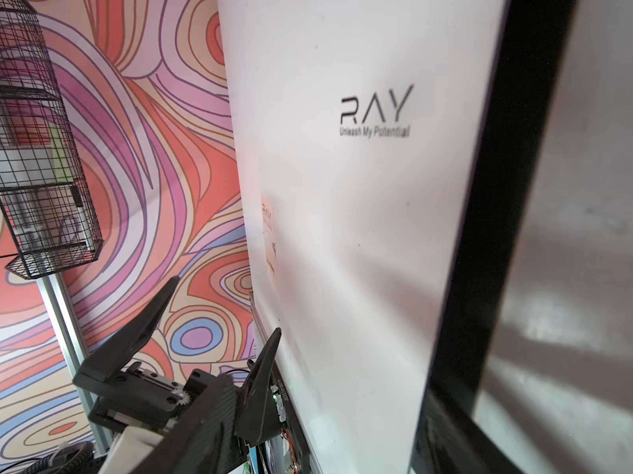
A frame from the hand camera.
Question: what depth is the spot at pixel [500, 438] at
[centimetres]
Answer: 9.0 centimetres

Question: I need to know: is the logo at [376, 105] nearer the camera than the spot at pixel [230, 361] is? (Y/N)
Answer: Y

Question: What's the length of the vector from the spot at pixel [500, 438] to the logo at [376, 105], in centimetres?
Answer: 11.3 centimetres

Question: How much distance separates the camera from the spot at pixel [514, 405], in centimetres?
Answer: 8.3 centimetres

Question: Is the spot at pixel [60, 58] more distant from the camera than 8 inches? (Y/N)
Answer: Y

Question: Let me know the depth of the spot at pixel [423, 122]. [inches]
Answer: 2.7 inches

